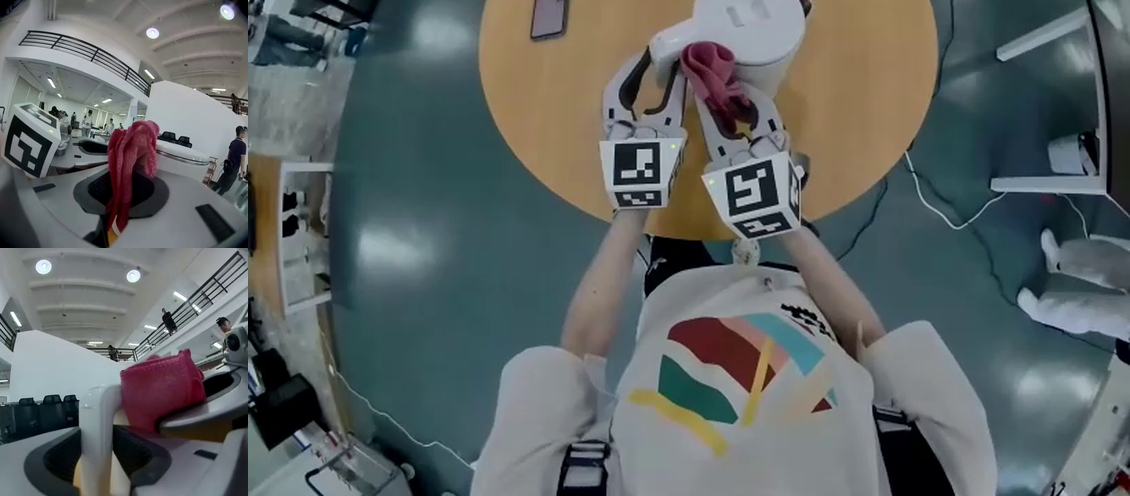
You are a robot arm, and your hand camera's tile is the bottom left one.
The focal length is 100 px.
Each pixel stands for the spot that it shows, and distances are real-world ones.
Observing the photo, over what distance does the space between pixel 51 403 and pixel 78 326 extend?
21.275 feet

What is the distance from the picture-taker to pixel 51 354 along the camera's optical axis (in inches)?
102.03

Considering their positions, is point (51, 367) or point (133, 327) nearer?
point (51, 367)

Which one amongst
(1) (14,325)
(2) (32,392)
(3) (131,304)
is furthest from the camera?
(3) (131,304)

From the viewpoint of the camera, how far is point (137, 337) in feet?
28.890

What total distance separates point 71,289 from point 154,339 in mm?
5783

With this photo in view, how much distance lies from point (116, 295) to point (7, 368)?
6.829 meters

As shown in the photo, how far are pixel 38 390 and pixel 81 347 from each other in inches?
81.93

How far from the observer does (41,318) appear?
434.7 cm

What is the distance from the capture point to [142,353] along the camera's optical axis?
7.114 meters

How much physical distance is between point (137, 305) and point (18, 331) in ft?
21.355

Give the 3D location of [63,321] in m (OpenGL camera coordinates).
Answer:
(-3.910, 3.629, -5.354)

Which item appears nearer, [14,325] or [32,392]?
[32,392]

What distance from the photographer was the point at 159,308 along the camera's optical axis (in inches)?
233.82

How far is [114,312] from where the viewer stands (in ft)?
20.574

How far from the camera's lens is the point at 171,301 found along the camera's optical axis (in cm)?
545.8

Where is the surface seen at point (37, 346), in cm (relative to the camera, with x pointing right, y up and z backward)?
(-282.1, 93.7, -238.3)

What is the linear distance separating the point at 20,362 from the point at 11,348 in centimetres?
82.9

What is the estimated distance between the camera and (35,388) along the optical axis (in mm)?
2074

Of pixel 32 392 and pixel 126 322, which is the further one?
pixel 126 322

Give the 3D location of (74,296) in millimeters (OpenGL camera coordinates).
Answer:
(-2485, 4349, -4218)

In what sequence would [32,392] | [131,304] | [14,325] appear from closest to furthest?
[32,392] → [14,325] → [131,304]

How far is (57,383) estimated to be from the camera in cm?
248.6
